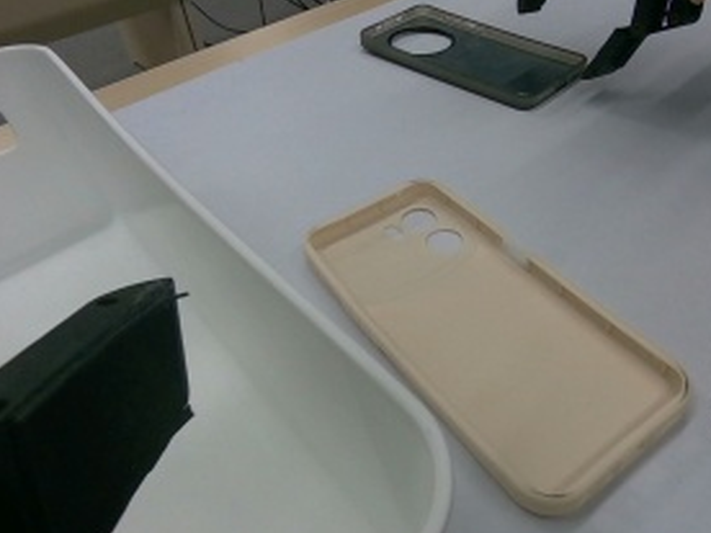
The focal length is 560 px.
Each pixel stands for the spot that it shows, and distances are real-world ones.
Give an estimate of the distance between the spot at pixel (524, 266) and the spot at pixel (124, 235).
Close to 7.9 inches.
How far does the spot at pixel (524, 266) lie from the point of view of this shot?
I'd say 9.9 inches.
How much farther away does the spot at pixel (124, 235) sit than the spot at pixel (691, 433)?
My estimate is 4.3 inches.
The spot at pixel (27, 186) and the spot at pixel (109, 6): how much farther off is the second one?
Depth difference is 50.5 inches.
Taking the spot at pixel (264, 480) as the closer one, how much farther is the spot at pixel (367, 209)?
Around 3.5 inches deeper.
Using depth, how far is the spot at pixel (109, 6) from the spot at pixel (264, 480)?
Approximately 66.8 inches.
Report the point-to-point distance between the spot at pixel (367, 209) and the spot at pixel (27, 186).
They're about 6.4 inches apart.
